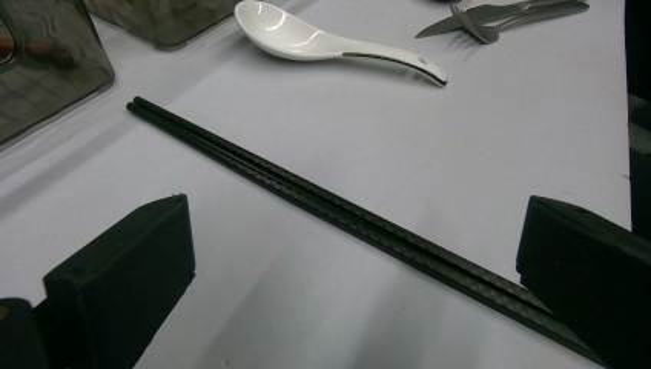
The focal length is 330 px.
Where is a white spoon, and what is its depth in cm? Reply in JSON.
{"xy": [290, 39], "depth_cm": 20.0}
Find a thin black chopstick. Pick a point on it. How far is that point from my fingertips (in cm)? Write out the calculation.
Where the fingertips would meet: pixel (353, 206), depth: about 11.4 cm
Thin black chopstick: pixel (439, 263), depth: about 13.8 cm
Ahead = object depth - fingertip depth = 13.8 - 11.4 = 2.4 cm
Right of the fingertips: about 3.8 cm
Down from the fingertips: about 2.5 cm
Distance = sqrt(ahead^2 + right^2 + down^2) = sqrt(2.4^2 + 3.8^2 + 2.5^2) = 5.1 cm
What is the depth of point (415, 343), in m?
0.120
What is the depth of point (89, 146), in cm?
15.3
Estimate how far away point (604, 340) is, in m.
0.063
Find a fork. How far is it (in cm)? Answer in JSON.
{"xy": [484, 33], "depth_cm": 25.5}
